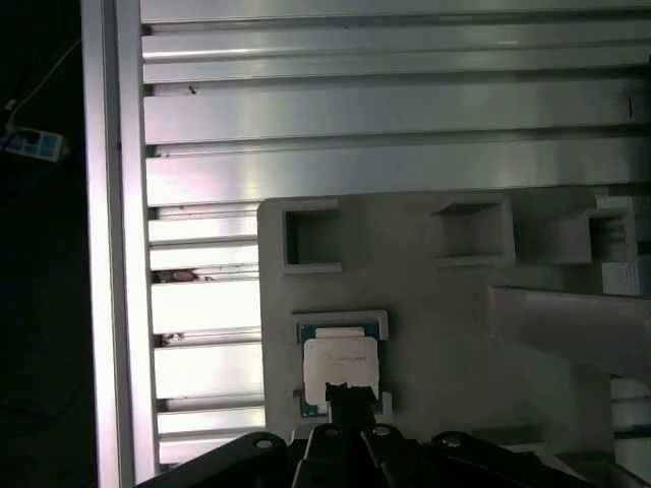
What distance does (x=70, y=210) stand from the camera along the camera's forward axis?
1.042m

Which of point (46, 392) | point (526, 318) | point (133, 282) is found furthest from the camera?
point (46, 392)

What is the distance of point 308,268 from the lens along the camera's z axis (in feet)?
0.686

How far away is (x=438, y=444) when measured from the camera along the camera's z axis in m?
0.113

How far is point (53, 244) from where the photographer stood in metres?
1.037

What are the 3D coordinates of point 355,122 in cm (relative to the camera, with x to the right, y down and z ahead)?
(1.9, -8.1, 25.9)

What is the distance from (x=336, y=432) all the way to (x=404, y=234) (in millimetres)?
158

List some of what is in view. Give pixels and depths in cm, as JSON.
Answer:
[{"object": "cpu", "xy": [342, 359], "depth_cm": 23.2}]

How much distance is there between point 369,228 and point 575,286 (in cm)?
13.8

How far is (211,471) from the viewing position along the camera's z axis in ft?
0.302

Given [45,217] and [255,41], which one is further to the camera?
[45,217]

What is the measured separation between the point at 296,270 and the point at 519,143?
0.172 meters

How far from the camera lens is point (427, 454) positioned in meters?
0.112

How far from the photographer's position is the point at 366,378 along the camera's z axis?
23.0 cm

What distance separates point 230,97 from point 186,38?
48 millimetres

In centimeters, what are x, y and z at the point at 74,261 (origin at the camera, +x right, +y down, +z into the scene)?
(-65.3, 3.3, 103.8)

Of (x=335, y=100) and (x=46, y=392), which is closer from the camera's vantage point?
(x=335, y=100)

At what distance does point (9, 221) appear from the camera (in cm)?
103.2
